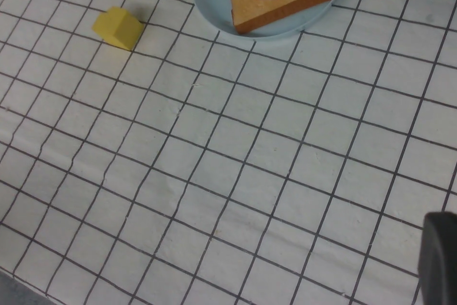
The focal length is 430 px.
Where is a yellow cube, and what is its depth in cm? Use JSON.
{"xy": [117, 26], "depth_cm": 52.2}
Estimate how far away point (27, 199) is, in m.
0.51
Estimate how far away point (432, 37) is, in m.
0.45
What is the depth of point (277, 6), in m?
0.48
